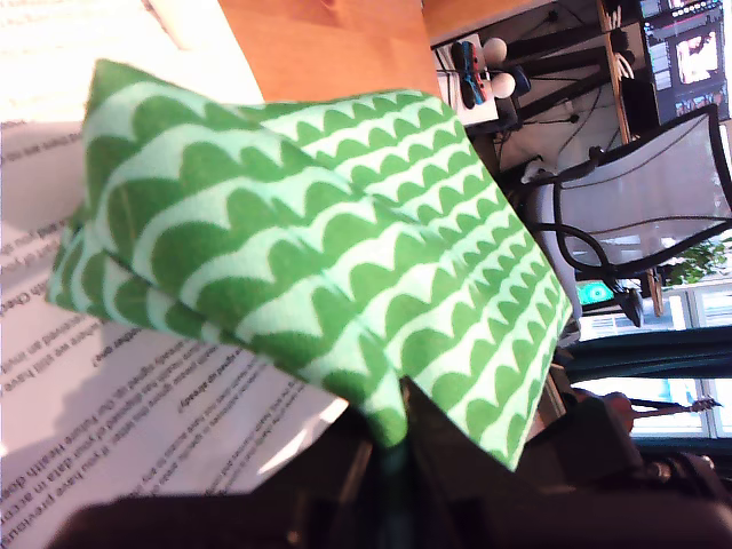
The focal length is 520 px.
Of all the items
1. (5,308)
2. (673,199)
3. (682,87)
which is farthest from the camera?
(682,87)

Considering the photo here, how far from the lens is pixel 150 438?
0.163 metres

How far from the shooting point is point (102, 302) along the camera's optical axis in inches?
5.06

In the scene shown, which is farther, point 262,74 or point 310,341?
point 262,74

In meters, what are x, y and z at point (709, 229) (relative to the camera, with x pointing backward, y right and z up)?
(-1.397, 0.902, 0.139)

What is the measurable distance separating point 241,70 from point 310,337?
0.556 feet

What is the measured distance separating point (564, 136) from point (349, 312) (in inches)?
116.91

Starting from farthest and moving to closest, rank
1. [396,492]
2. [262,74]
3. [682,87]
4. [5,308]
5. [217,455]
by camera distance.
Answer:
1. [682,87]
2. [262,74]
3. [217,455]
4. [5,308]
5. [396,492]

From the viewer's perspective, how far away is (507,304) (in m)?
0.211

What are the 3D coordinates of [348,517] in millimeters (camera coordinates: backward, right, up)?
(-81, -4, -37)

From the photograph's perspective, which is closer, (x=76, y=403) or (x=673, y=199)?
(x=76, y=403)

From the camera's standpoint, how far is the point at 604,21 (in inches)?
101.07

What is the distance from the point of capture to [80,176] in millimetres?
156

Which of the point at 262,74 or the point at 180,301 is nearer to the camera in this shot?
the point at 180,301

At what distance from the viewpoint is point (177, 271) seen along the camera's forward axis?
10.1cm

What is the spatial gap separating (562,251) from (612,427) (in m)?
1.446

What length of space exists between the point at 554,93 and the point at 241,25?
2.851m

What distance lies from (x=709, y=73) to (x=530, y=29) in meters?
0.904

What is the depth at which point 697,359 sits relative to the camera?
1.916m

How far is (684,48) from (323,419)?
303.8 cm

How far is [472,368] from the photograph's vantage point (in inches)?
6.64

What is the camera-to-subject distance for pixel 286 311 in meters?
0.100

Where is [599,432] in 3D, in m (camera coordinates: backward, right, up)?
(-0.189, 0.082, -0.055)
